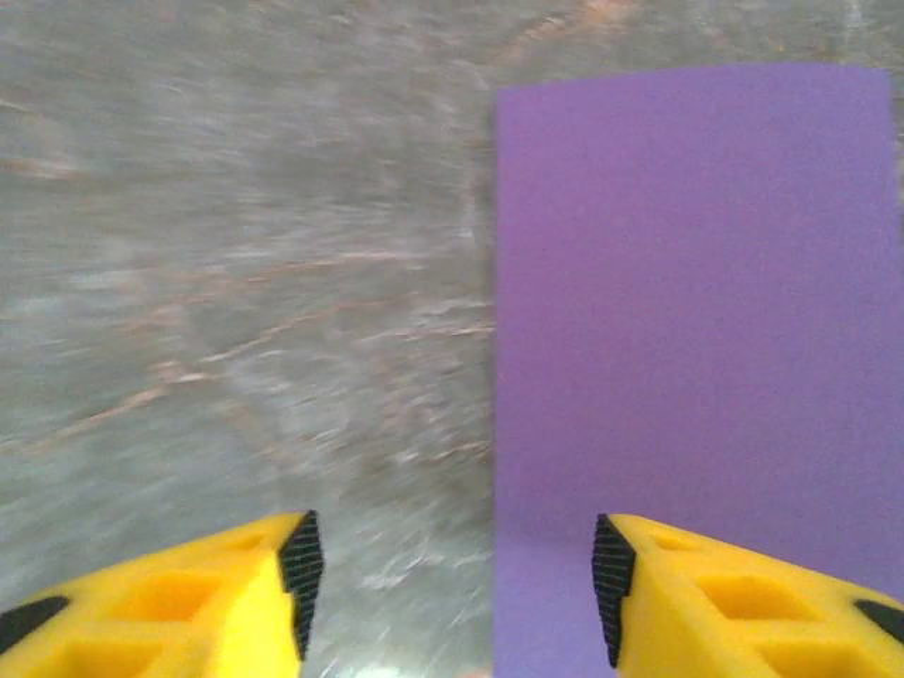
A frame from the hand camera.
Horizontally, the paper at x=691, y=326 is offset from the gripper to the right.
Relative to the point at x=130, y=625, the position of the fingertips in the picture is higher.
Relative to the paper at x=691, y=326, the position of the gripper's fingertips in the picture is lower.
